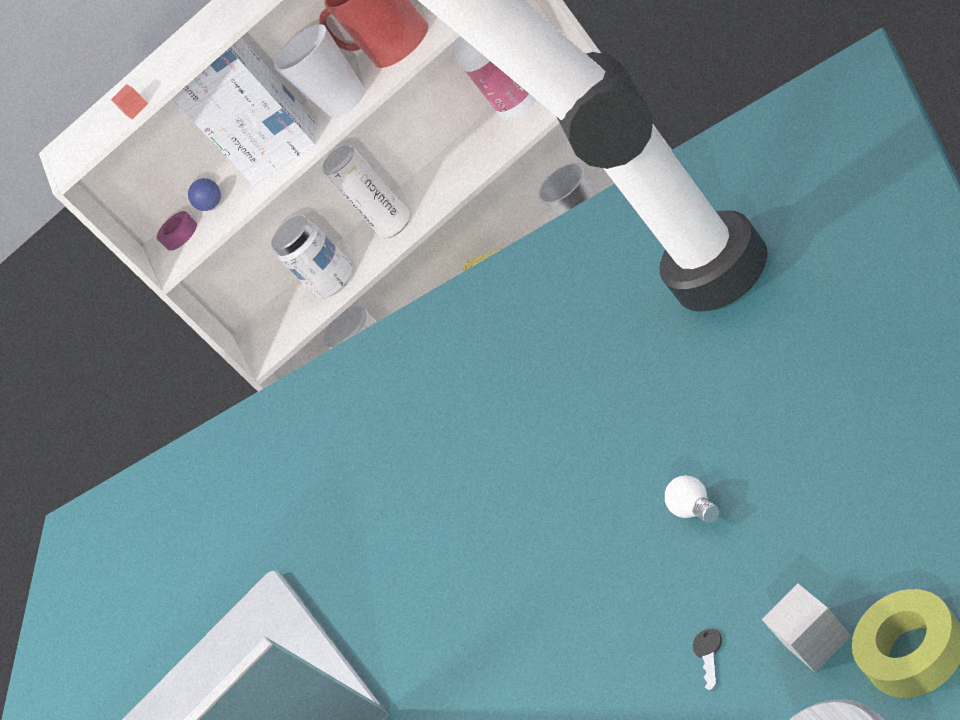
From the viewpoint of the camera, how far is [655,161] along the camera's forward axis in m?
1.244

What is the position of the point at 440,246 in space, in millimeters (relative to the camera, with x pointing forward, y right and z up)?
(2426, -57, 163)

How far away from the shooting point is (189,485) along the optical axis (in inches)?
63.46

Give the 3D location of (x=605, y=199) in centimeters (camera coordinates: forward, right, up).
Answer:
(150.8, 11.2, 14.3)

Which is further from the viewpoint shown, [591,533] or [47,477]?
[47,477]

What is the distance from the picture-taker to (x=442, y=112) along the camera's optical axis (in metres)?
2.336

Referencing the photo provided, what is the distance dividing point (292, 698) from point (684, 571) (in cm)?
27.7

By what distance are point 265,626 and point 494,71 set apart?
1083 millimetres

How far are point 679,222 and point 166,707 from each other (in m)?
0.571

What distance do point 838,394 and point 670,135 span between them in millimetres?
1648

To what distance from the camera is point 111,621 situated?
153.7 centimetres

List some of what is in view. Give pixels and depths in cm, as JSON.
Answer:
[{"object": "cube", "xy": [806, 627], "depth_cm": 101.4}]

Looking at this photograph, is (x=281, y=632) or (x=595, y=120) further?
(x=281, y=632)

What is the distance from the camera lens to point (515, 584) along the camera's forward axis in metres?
1.244

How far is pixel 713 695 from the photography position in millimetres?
1065

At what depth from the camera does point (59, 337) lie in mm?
3689

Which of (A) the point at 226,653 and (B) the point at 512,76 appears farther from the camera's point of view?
(A) the point at 226,653

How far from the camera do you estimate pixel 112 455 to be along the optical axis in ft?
10.476
